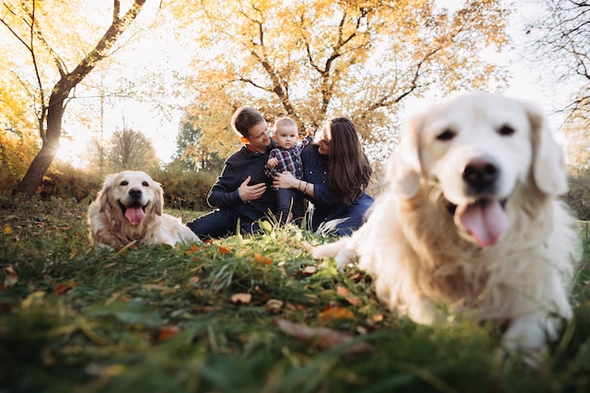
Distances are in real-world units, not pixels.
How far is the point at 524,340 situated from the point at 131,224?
4058mm

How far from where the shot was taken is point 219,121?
539 inches

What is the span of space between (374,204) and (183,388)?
84.1 inches

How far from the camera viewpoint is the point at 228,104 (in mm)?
13023

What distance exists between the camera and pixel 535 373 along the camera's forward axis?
122 cm

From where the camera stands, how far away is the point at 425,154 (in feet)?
6.15

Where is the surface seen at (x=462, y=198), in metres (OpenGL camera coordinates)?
(0.69, -0.01, -1.59)

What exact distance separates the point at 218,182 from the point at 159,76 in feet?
25.0

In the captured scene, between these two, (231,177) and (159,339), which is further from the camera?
(231,177)

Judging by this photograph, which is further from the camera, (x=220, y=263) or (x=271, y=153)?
(x=271, y=153)

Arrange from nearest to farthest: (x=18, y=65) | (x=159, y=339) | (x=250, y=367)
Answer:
(x=250, y=367)
(x=159, y=339)
(x=18, y=65)

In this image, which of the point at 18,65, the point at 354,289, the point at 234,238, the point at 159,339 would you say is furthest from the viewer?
the point at 18,65

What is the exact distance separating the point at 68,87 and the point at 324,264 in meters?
10.4

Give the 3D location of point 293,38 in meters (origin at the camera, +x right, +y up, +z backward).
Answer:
(-0.05, 5.17, -12.56)

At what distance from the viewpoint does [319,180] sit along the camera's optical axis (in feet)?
17.8

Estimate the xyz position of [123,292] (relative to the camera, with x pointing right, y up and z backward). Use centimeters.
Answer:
(-87, -49, -195)

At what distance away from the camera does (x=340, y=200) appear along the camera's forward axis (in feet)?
17.1

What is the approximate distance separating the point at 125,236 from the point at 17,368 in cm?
365

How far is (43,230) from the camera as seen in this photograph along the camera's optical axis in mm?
6629

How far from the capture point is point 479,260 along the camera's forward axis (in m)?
1.74

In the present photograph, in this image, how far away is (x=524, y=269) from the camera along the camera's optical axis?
1685 mm

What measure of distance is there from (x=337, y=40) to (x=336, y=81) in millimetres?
1430
